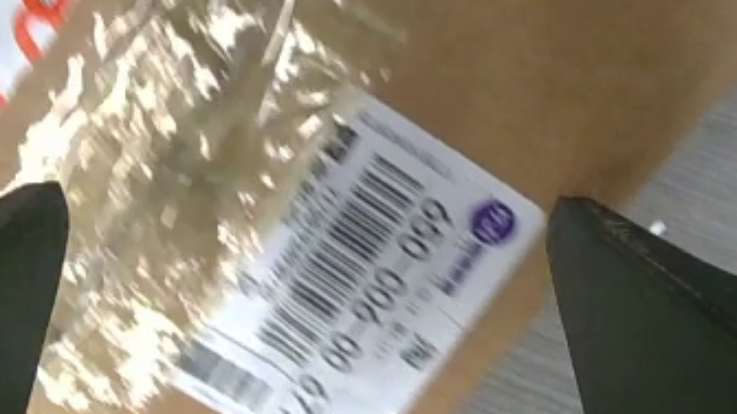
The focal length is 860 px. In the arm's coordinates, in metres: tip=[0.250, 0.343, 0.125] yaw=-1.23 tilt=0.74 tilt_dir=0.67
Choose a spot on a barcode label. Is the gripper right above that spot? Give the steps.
Barcode label: at (386, 194)
Going straight down, the gripper lands at: (325, 192)
Gap right in the picture ~ 0.012 m
Gap up in the picture ~ 0.001 m
Picture right, in the arm's axes = (cos(yaw), sin(yaw)) = (cos(-1.23), sin(-1.23)) = (0.334, -0.942)
Picture up, in the arm's axes = (-sin(yaw), cos(yaw)) = (0.942, 0.334)
Move = gap right * picture right + gap up * picture up = 0.012 * (0.334, -0.942) + 0.001 * (0.942, 0.334) = (0.005, -0.011) m
Target = tip + move = (0.250, 0.343) + (0.005, -0.011) = (0.255, 0.332) m
Distance to move = sqrt(0.005**2 + (-0.011)**2) = 0.012 m
Lined up (within 0.02 m)? 0.012 < 0.02, so yes
